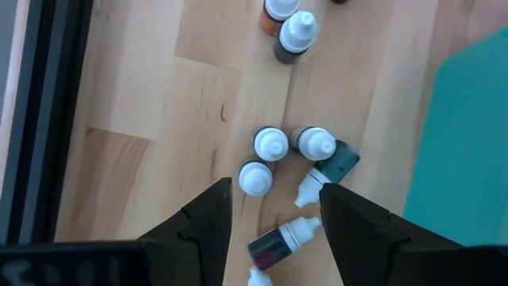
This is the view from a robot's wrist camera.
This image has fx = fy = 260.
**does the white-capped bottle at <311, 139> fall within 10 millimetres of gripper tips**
no

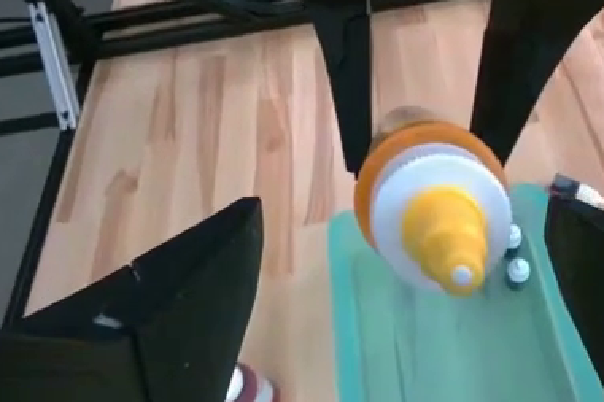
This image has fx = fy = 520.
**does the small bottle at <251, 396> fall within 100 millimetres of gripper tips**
no

